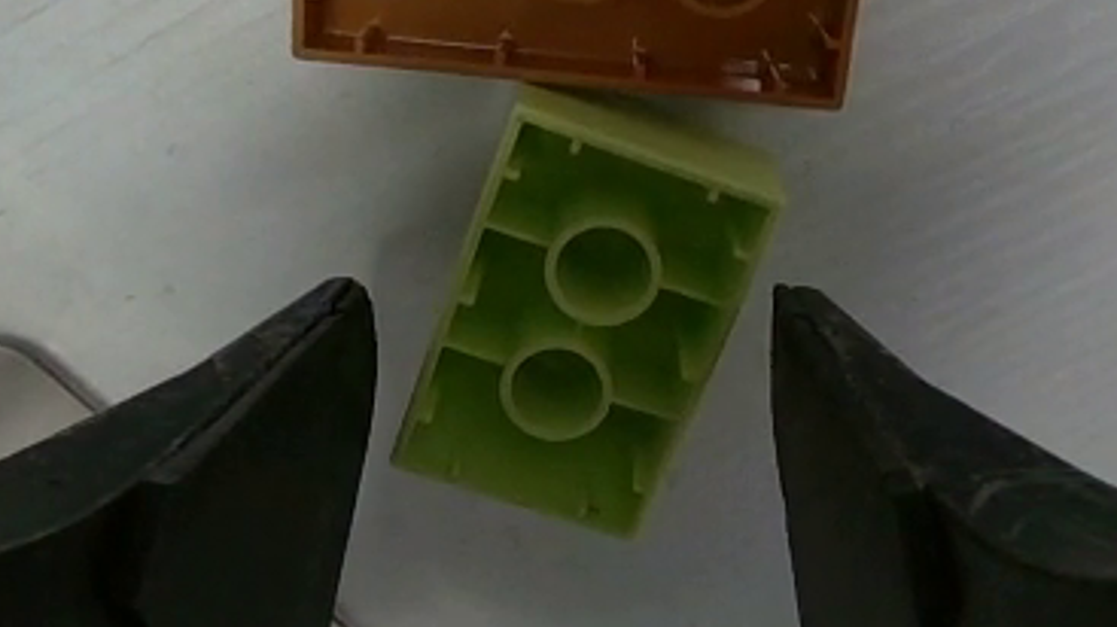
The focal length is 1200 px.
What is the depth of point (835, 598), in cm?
10.7
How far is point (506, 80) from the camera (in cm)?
15.0
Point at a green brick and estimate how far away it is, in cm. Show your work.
Pixel: (622, 226)
Edges: (460, 268), (716, 356)
Span in pixels = √((716 - 460)² + (356 - 268)²) = 271 px
Physical span ≈ 3.1 cm
Depth = focal length · physical span / span in pixels = 1200 · 3.1 / 271 = 13.7 cm
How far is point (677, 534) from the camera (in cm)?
17.1
